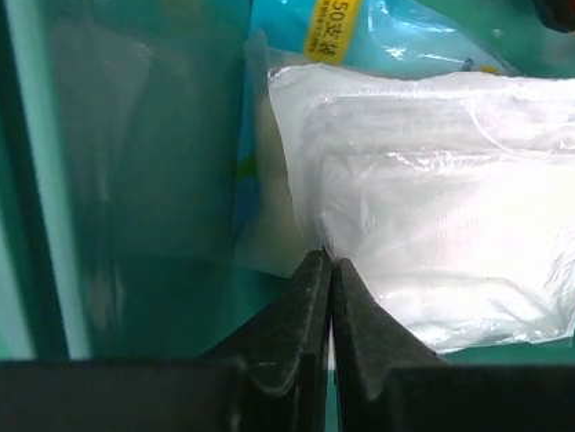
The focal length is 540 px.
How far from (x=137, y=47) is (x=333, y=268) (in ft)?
0.249

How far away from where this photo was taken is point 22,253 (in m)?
0.078

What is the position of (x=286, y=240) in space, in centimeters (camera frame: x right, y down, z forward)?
(0.0, 0.8, 17.3)

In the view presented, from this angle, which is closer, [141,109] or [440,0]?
[141,109]

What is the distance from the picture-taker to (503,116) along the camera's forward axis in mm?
129

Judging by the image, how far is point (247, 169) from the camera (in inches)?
6.78

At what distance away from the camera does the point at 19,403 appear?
3.4cm

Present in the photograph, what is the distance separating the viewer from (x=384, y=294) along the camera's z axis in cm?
15.1

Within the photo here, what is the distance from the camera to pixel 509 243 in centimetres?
14.4

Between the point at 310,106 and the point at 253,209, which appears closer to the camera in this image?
the point at 310,106

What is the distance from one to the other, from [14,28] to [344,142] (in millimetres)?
97

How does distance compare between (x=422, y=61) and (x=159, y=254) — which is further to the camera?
(x=422, y=61)

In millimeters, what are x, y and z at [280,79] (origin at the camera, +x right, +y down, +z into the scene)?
(-2, -35, 140)

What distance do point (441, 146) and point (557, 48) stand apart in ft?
0.192

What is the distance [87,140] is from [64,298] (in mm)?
21

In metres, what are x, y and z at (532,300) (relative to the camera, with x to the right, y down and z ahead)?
(0.071, 0.024, 0.150)

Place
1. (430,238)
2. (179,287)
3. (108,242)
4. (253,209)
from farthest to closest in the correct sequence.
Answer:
(253,209)
(430,238)
(179,287)
(108,242)

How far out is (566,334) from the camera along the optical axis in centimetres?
16.3

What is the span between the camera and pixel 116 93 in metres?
0.071

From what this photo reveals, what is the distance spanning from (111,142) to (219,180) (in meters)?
0.078

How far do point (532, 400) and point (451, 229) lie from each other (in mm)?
116

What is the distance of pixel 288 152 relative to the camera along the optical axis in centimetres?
14.5

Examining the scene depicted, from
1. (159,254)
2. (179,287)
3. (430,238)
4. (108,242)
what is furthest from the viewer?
(430,238)
